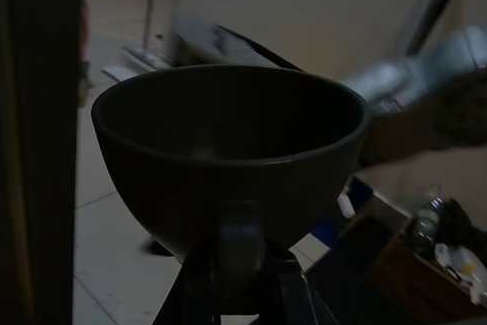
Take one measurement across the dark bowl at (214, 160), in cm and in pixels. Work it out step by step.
Real size ≈ 7.3 cm
Edge pixels: (109, 173), (362, 142)
Apparent size = √((362 - 109)² + (173 - 142)²) = 255 px
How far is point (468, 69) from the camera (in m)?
0.216
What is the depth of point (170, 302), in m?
0.085
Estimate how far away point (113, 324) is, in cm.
92.2
